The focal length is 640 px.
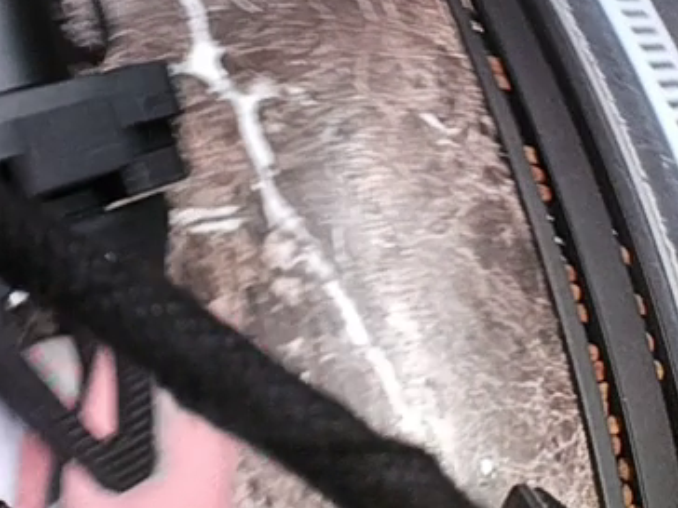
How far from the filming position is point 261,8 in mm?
255

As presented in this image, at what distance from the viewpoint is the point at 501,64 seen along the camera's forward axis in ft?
0.882

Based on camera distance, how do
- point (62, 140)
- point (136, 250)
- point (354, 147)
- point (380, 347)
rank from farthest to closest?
point (354, 147) → point (380, 347) → point (136, 250) → point (62, 140)

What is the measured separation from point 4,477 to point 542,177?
225 millimetres

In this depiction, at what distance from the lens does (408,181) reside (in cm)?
24.0

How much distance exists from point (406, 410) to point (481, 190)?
0.293 ft

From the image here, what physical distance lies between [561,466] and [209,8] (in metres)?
0.228

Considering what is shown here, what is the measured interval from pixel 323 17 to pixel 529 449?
0.190 m

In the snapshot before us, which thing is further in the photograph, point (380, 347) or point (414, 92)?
point (414, 92)

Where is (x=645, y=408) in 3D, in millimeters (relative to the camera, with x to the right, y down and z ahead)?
(120, 61, 227)

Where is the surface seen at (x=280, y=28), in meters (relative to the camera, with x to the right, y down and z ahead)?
(-0.023, -0.093, 0.253)

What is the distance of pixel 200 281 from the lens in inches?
8.37

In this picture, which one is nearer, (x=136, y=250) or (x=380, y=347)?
(x=136, y=250)

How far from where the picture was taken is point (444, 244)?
234 millimetres

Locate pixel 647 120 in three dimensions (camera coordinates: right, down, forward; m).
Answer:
(0.144, -0.058, 0.270)

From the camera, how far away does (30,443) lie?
0.163 m

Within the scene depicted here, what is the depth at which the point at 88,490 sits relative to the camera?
156 millimetres

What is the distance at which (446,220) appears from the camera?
0.779 ft

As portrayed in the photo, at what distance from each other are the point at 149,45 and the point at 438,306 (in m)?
0.151

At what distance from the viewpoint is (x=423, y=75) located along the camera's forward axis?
0.258 metres

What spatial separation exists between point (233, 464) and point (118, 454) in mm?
34

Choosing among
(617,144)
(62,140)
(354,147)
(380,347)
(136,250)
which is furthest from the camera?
(617,144)

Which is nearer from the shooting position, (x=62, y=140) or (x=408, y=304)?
(x=62, y=140)
